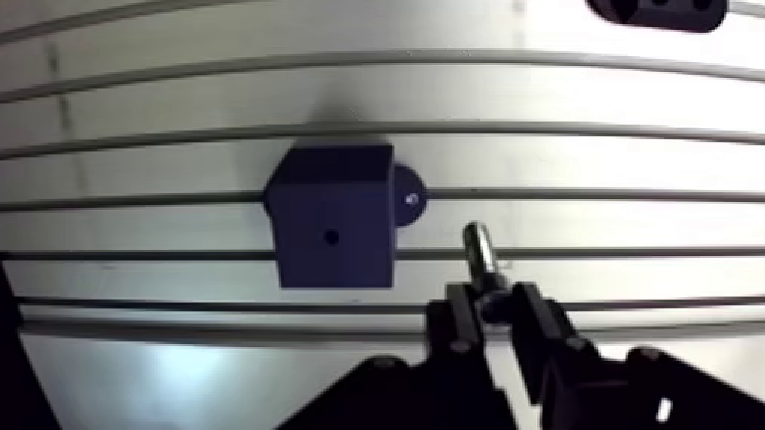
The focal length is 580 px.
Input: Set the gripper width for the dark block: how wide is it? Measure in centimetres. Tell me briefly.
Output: It's about 7.6cm across.
